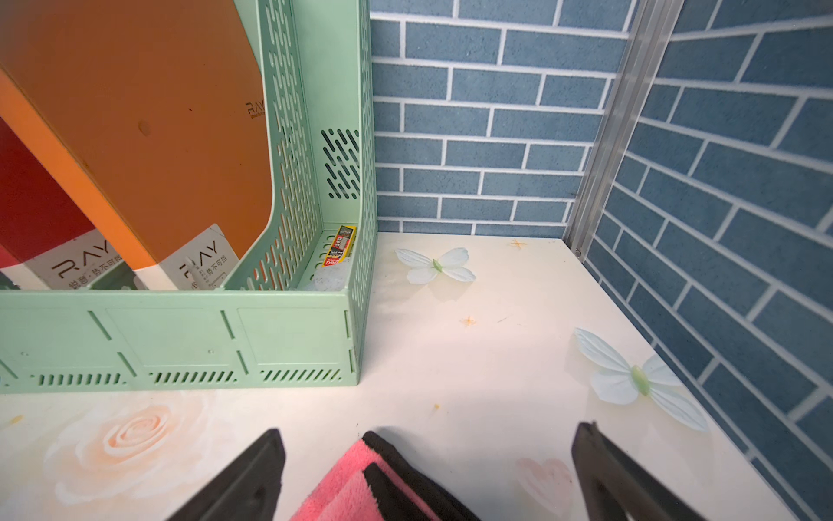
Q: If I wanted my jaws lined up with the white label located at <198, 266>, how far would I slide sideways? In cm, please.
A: Roughly 16.7 cm left.
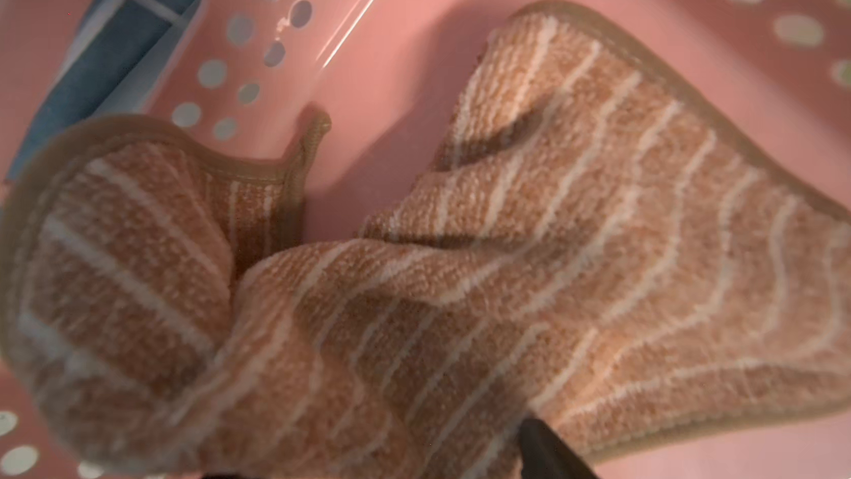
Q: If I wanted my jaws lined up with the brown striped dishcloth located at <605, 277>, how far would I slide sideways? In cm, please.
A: Roughly 5.0 cm right.
